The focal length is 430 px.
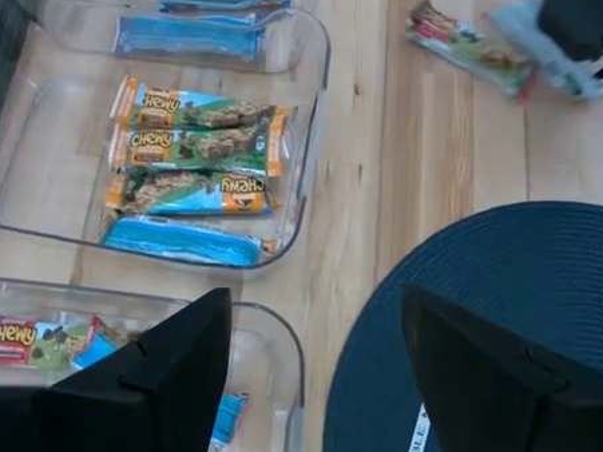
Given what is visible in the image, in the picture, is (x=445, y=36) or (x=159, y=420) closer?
(x=159, y=420)

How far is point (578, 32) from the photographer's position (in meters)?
0.29

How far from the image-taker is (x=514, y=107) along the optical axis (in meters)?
0.39

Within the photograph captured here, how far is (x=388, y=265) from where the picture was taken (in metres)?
0.34

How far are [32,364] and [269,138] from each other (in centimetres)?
23.2

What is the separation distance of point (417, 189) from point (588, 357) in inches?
6.97

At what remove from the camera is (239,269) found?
329mm

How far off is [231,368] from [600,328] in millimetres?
279

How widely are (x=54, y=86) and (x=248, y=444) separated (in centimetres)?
33.4

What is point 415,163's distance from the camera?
36.7 cm

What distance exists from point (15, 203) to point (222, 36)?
0.718 feet

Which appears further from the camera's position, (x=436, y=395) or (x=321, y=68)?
(x=321, y=68)

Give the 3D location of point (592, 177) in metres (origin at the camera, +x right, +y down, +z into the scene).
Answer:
(0.244, -0.041, 0.374)

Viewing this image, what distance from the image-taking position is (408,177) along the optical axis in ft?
1.19

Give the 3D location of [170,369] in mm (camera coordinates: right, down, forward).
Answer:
(-20, 22, 64)

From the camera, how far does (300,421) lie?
0.30 metres

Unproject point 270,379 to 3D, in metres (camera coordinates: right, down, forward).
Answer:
(-0.022, 0.110, 0.309)

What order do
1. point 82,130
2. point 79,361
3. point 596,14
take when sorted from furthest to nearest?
point 82,130
point 596,14
point 79,361

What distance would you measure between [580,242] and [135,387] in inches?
15.09

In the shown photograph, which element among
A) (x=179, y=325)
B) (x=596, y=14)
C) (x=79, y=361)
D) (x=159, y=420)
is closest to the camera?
(x=159, y=420)

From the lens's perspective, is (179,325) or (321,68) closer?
(179,325)

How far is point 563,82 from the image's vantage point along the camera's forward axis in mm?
400

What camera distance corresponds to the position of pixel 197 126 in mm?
341
